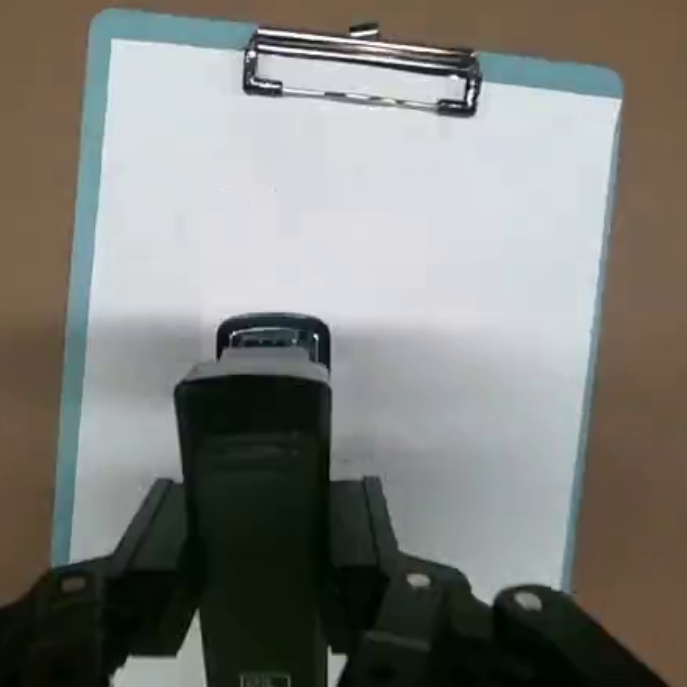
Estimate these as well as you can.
[INFO] measured distance the paper at (x=425, y=234) to the metal clip at (x=361, y=69): 7.2 cm
[INFO] the metal clip at (x=361, y=69) measured length: 9.6 cm
[INFO] width of the metal clip at (x=361, y=69) in scene: 3.2 cm
[INFO] the metal clip at (x=361, y=69)/the black stapler at (x=256, y=436) farther from lens: the metal clip
